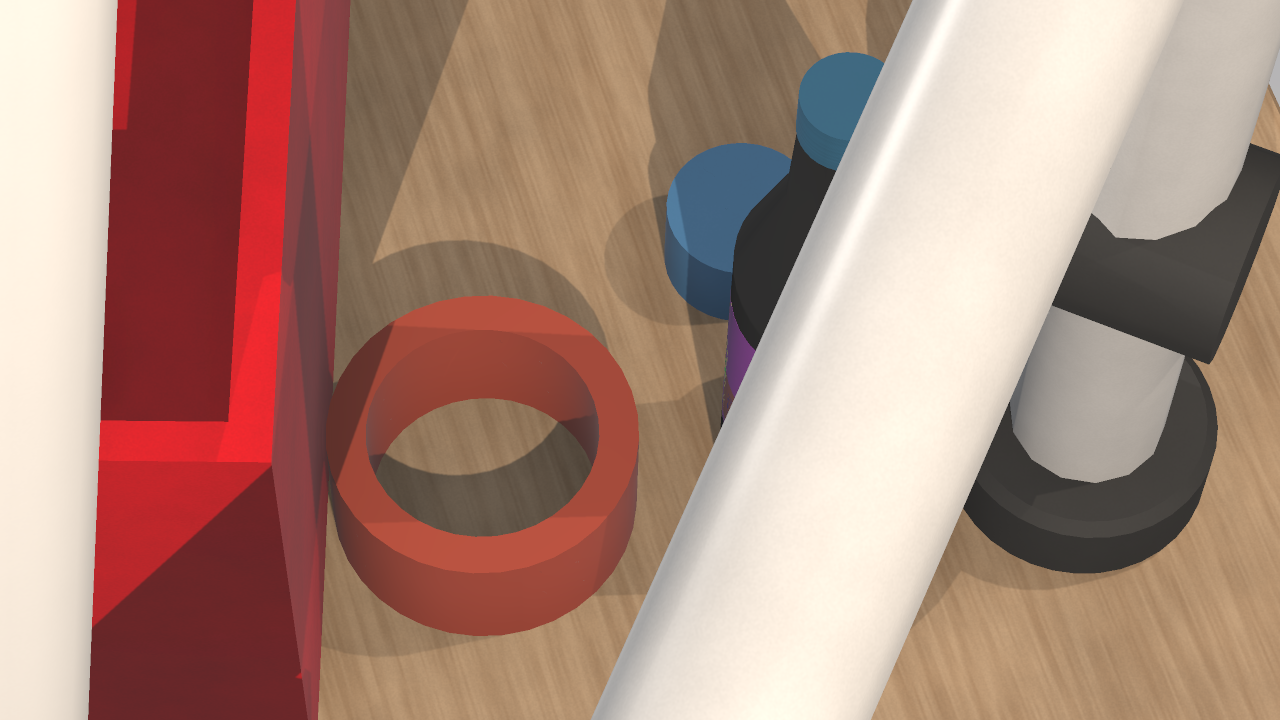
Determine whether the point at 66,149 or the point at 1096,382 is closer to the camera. The point at 66,149 is closer to the camera.
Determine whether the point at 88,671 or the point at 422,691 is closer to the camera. The point at 88,671 is closer to the camera.
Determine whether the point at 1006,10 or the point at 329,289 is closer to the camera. The point at 1006,10 is closer to the camera.
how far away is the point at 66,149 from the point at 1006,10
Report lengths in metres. Looks like 0.22 m.
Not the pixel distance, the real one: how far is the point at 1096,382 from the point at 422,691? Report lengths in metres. That's roughly 0.24 m.
